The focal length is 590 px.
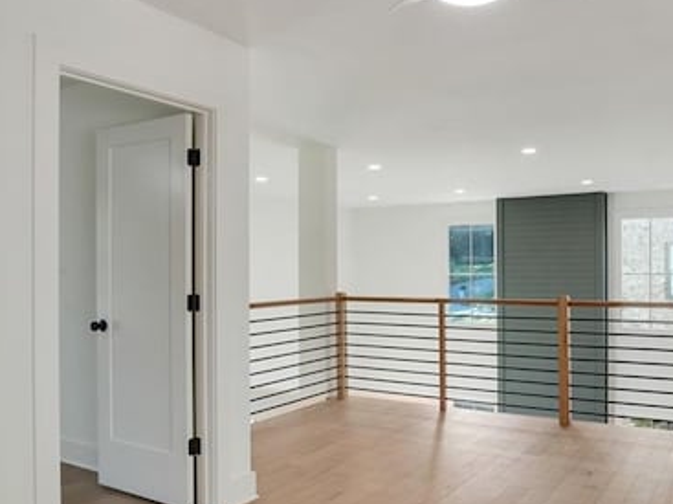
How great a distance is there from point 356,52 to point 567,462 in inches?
108

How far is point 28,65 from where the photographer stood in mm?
2427

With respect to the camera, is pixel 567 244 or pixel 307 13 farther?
pixel 567 244

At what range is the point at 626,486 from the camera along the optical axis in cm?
305

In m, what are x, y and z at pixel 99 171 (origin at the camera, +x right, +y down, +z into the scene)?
(-1.30, -0.45, 3.62)

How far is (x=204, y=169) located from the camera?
10.2 ft

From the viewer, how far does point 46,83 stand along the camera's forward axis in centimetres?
247

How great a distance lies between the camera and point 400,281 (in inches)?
399

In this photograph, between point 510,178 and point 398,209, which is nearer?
point 510,178

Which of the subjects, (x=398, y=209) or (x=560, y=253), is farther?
(x=398, y=209)

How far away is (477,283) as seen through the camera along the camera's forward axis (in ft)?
30.8

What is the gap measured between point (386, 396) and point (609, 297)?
3791 mm

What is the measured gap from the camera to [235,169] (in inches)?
126

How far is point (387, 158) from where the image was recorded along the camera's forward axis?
6.03 m

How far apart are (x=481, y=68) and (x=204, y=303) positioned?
6.53 feet

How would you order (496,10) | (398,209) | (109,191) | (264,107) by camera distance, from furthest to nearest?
1. (398,209)
2. (264,107)
3. (109,191)
4. (496,10)

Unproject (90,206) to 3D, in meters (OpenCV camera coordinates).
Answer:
(-1.45, -0.27, 3.90)

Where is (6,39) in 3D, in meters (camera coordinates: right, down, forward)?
(-1.16, -0.76, 2.37)

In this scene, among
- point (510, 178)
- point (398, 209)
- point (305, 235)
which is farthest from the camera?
point (398, 209)

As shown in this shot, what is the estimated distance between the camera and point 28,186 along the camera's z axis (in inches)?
95.8

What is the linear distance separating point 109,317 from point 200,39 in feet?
5.25

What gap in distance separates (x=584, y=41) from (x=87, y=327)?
3.31 m

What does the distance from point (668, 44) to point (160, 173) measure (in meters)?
2.68
